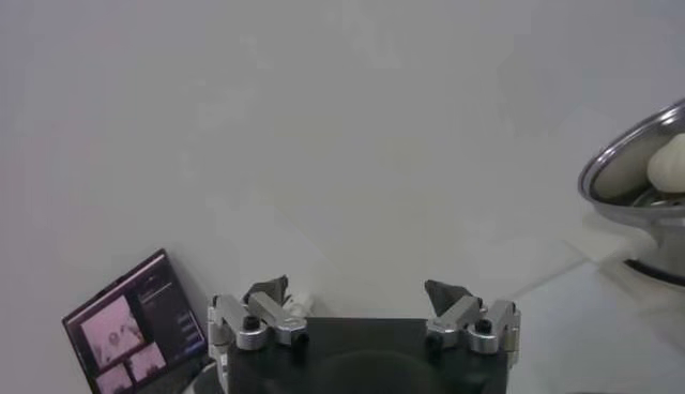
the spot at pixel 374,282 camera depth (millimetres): 705
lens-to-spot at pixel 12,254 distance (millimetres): 884
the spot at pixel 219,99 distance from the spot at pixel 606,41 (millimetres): 682
